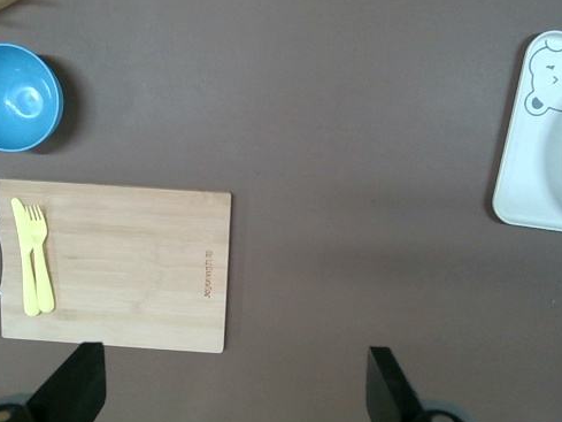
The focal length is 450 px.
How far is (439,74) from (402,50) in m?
0.06

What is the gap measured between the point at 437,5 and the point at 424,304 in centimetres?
42.0

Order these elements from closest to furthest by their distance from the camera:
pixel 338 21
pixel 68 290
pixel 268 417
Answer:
pixel 338 21 < pixel 68 290 < pixel 268 417

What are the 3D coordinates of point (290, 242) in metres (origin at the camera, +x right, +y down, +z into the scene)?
(0.013, 0.044, 0.646)

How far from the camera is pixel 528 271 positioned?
2.184 feet

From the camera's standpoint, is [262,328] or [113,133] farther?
[262,328]

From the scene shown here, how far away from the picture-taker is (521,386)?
0.70 meters

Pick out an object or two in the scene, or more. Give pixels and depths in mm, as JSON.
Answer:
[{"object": "blue bowl", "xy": [9, 97], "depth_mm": 580}, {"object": "wooden cutting board", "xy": [123, 267], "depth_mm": 632}]

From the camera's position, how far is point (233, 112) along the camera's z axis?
24.08 inches

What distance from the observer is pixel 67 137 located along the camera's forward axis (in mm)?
609

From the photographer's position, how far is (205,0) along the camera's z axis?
58.5 cm

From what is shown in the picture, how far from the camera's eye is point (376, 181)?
63.6 cm

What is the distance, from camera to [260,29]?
59.4 centimetres

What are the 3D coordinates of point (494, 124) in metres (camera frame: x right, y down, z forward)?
(0.298, -0.121, 0.627)

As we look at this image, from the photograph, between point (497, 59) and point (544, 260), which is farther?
point (544, 260)

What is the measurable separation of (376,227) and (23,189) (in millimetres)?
503

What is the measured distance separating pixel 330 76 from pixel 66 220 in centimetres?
42.0

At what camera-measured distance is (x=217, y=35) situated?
59.3cm
